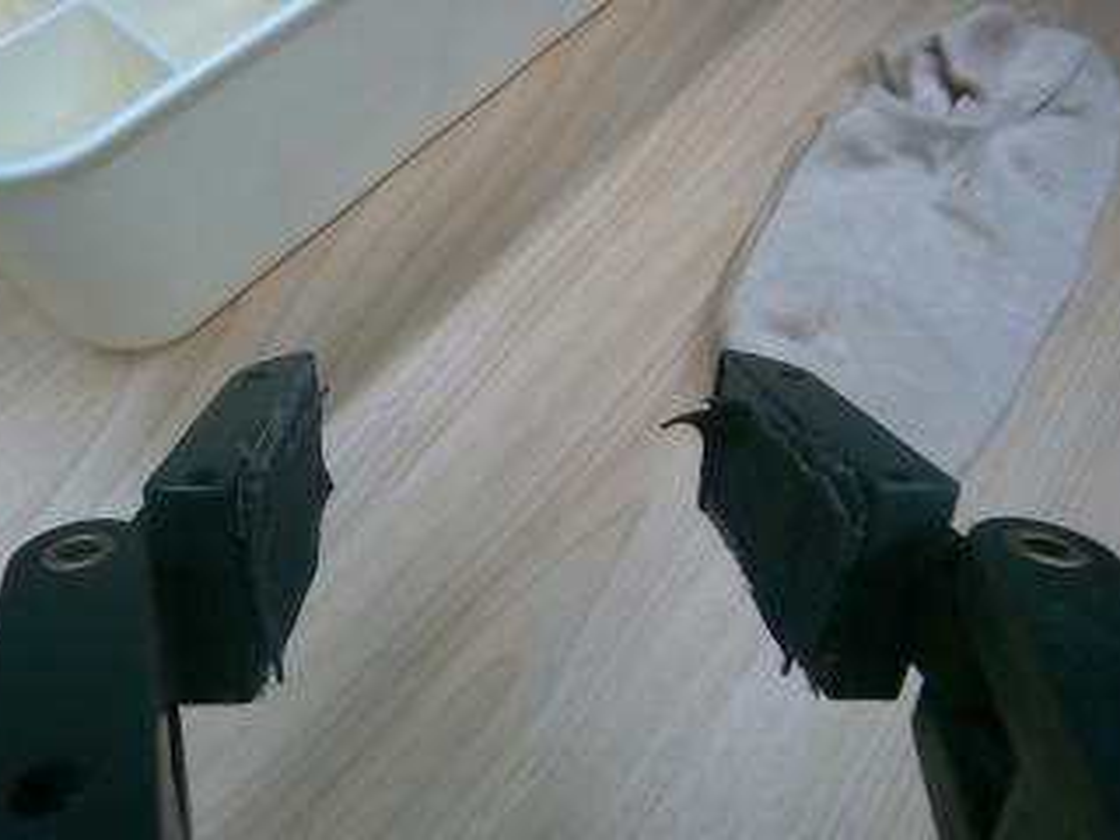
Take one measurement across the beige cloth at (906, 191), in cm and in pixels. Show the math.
Real span ≈ 8.9 cm
Edge pixels: (812, 137), (1073, 287)
Span in pixels = √((1073 − 812)² + (287 − 137)²) = 301 px
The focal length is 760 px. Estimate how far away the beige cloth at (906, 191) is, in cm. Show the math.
Distance from the camera = focal length × real span / span in pixels = 760 × 8.9 / 301 = 22.5 cm
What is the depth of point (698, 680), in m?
0.173
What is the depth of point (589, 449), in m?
0.195
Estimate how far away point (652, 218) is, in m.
0.226
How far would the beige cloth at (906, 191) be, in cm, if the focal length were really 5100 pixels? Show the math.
Distance from the camera = focal length × real span / span in pixels = 5100 × 8.9 / 301 = 150.8 cm
